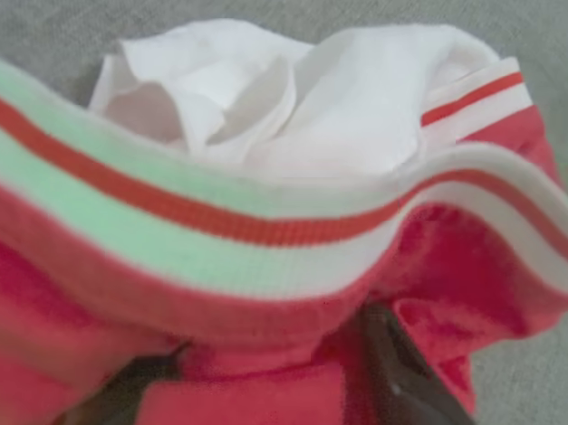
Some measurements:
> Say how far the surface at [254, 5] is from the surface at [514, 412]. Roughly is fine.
6 in
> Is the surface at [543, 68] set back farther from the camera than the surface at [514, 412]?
yes
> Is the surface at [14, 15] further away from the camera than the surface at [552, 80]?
no
